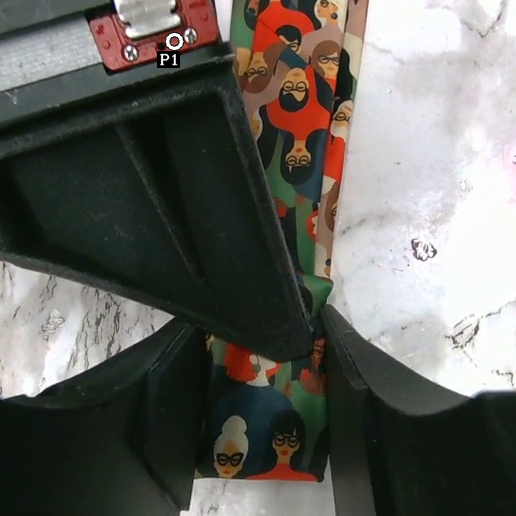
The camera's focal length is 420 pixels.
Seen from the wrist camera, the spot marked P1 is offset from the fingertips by 1 centimeter to the left.
